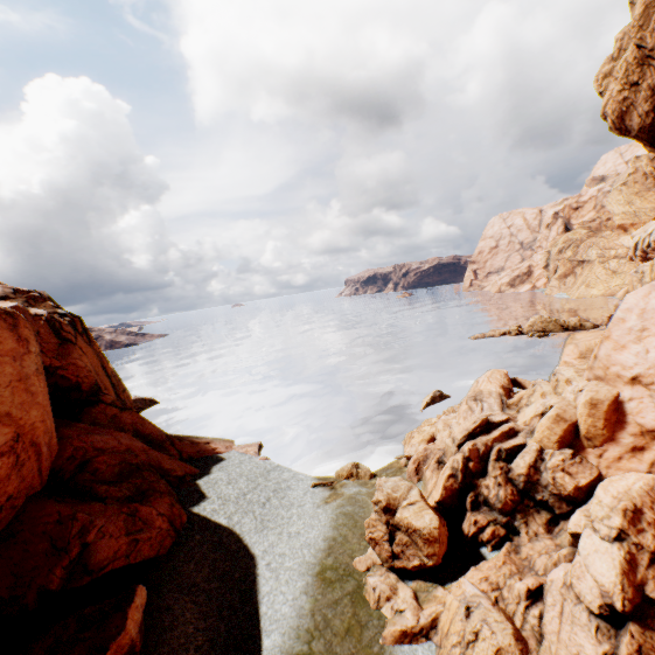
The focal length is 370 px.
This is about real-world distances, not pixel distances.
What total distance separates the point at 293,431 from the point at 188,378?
119 feet

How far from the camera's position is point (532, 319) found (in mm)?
54613

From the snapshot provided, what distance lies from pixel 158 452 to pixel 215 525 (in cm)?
836

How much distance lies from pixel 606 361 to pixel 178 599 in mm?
17985

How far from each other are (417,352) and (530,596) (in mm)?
45005

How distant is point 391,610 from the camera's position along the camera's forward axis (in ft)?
41.9

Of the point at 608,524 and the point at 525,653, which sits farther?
the point at 525,653

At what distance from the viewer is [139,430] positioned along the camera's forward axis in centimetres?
2676

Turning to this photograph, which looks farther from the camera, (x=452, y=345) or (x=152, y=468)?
(x=452, y=345)

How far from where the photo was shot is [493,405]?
62.3 ft

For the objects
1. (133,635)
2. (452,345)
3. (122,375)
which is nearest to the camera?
(133,635)

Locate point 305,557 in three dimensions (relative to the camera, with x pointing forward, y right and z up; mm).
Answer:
(15724, -913, -9720)

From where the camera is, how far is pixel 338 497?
20.5 metres

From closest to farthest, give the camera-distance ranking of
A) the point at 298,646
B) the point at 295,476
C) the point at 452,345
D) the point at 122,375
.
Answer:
the point at 298,646 → the point at 295,476 → the point at 452,345 → the point at 122,375

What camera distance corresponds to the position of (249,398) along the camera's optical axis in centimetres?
4524

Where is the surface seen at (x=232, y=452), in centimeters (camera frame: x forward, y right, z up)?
(2983, -747, -994)

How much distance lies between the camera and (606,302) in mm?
69884

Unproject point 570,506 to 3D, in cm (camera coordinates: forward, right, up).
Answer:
(1383, 921, -677)

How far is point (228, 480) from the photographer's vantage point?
23070 mm

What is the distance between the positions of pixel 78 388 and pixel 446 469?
2331 centimetres

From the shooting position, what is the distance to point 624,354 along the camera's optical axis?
1330 cm

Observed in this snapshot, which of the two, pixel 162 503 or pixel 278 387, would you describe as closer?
pixel 162 503

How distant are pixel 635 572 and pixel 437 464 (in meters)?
10.4
